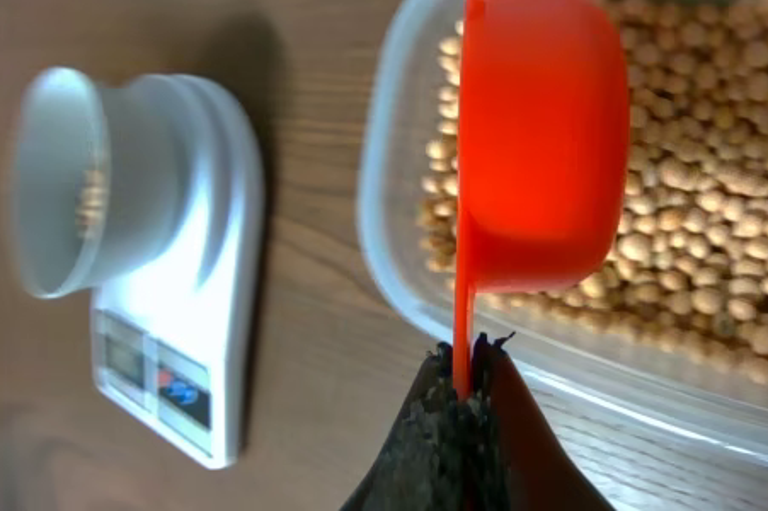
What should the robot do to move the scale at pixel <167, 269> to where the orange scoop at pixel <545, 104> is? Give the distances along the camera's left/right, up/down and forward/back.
right: 0.172 metres, up: 0.054 metres and back: 0.208 metres
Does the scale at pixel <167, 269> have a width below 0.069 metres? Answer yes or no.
no
